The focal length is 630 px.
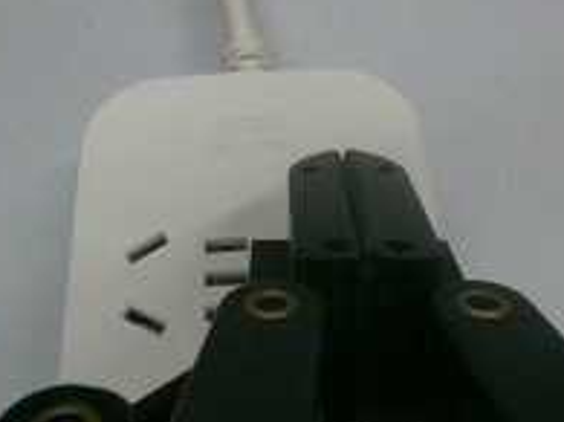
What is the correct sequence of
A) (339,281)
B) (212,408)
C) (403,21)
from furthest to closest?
(403,21) > (339,281) > (212,408)

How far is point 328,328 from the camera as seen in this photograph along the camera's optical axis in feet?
0.268

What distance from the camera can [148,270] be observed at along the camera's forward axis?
11.6cm

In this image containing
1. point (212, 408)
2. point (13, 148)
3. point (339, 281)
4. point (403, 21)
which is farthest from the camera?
point (403, 21)

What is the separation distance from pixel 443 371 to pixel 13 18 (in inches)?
6.63

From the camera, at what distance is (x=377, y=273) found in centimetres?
7.9

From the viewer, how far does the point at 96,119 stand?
0.436ft

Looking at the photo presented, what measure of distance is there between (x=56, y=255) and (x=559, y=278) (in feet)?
0.386

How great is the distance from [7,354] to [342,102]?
91 millimetres

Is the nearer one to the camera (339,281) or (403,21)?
(339,281)

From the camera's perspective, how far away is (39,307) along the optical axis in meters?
0.142

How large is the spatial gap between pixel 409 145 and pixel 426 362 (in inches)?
2.38

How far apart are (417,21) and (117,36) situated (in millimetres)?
86

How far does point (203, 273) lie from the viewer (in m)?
0.115

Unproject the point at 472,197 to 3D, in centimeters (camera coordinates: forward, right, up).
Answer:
(15.5, 4.7, 0.3)

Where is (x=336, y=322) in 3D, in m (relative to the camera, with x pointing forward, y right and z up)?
(0.081, 0.007, -0.015)

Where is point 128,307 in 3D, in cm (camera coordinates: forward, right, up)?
(11.3, -2.8, -1.8)

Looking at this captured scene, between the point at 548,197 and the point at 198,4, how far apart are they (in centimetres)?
11.3

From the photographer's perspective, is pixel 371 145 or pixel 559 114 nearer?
pixel 371 145

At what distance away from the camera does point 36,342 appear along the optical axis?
5.44 inches

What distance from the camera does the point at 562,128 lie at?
0.537ft

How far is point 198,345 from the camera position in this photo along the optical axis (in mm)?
109

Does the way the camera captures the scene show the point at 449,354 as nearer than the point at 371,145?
Yes
